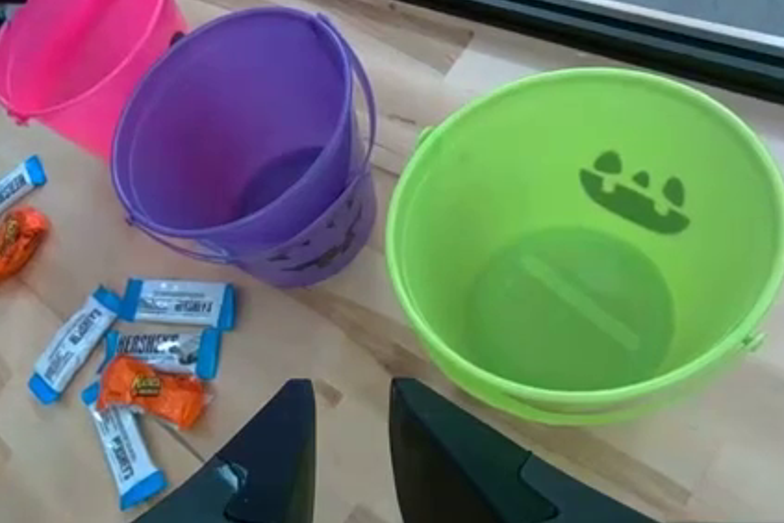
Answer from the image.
### how far sideways is the green bucket seen at (590, 238) from the tool tip
Answer in m. Positive means right.
0.148

### Project the fingertip-to-green bucket seen at (590, 238) vector onto the approach axis: how long is it (m)?
0.236

